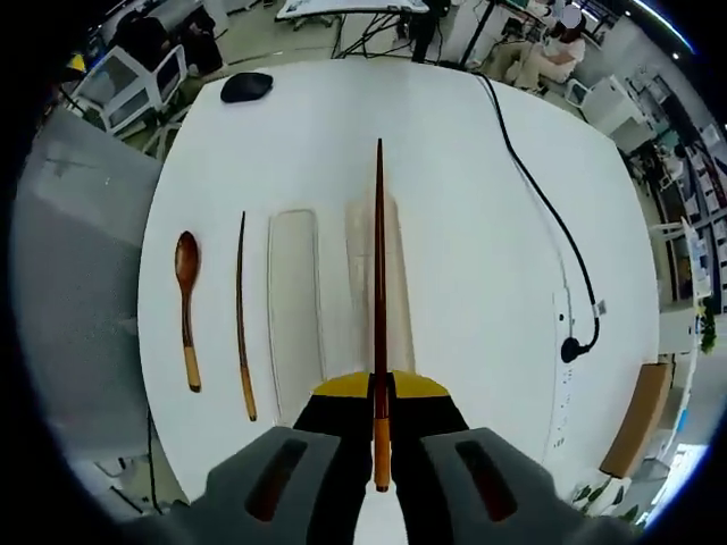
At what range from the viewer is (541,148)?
33.0 cm

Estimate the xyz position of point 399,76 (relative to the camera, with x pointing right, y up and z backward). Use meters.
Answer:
(0.042, 0.334, -0.326)

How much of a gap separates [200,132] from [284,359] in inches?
14.48

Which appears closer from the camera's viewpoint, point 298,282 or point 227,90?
point 298,282

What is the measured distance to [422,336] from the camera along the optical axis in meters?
0.24

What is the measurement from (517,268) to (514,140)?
233 mm

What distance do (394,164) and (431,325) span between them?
0.20 metres

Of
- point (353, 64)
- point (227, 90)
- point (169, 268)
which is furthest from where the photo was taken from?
point (353, 64)

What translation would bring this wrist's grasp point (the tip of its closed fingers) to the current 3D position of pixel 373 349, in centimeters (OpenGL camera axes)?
(-1.3, -2.7, -10.0)

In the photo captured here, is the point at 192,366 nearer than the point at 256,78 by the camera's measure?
Yes

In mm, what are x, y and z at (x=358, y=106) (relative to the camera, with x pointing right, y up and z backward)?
(-25, 236, -298)

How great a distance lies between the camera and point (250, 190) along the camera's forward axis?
25.3cm

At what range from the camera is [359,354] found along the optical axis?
227mm

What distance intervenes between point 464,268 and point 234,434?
33.2 cm

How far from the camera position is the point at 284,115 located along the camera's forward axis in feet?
0.93

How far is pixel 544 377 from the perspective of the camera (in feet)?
0.79

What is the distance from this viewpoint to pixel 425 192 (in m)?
0.28

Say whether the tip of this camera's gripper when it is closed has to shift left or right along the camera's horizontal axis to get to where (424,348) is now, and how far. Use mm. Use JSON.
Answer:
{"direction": "right", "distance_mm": 40}

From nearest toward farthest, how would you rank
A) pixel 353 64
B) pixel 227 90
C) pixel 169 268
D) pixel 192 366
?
pixel 192 366 < pixel 169 268 < pixel 227 90 < pixel 353 64

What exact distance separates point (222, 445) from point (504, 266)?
0.41m

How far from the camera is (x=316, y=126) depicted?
11.10 inches

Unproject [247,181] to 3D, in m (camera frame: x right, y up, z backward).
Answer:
(-0.159, 0.106, -0.255)

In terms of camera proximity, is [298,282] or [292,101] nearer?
[298,282]

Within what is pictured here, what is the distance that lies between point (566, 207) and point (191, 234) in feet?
1.81

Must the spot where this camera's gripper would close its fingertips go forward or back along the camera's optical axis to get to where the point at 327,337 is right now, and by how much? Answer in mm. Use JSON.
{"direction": "forward", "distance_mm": 100}

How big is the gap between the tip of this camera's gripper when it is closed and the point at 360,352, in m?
0.11

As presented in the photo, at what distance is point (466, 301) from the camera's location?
0.827ft
